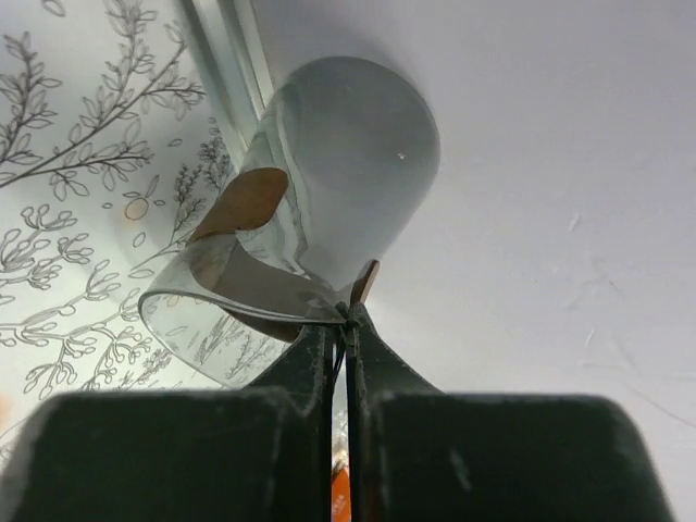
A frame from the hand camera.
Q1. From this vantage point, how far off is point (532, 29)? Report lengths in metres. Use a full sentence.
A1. In this image, the depth of point (532, 29) is roughly 0.138 m.

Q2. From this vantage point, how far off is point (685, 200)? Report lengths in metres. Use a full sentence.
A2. In this image, the depth of point (685, 200) is roughly 0.149 m.

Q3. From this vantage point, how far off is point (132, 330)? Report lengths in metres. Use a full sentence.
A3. In this image, the depth of point (132, 330) is roughly 0.185 m.

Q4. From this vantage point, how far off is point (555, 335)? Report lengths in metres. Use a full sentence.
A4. In this image, the depth of point (555, 335) is roughly 0.267 m.

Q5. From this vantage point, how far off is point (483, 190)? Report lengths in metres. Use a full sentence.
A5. In this image, the depth of point (483, 190) is roughly 0.209 m.

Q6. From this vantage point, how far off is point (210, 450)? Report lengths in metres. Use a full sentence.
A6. In this image, the depth of point (210, 450) is roughly 0.031 m.

